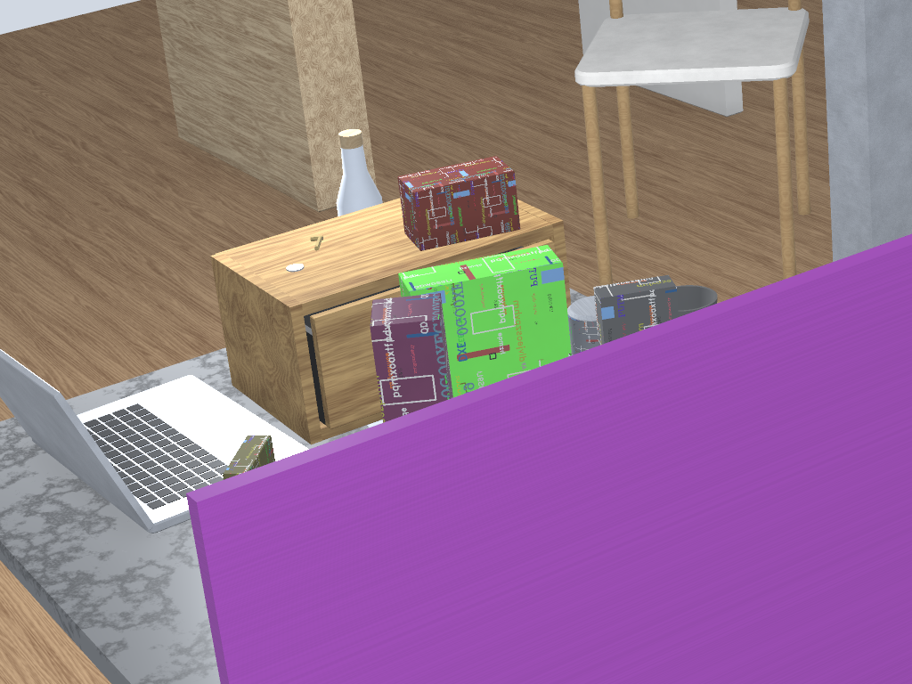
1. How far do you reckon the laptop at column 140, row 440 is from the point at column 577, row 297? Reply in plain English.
The distance is about 0.62 m.
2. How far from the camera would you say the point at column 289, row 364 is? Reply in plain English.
It's 2.45 m away.
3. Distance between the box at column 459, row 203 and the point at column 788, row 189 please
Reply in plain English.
Roughly 1.89 m.
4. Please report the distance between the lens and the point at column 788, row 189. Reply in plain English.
It's 4.27 m away.
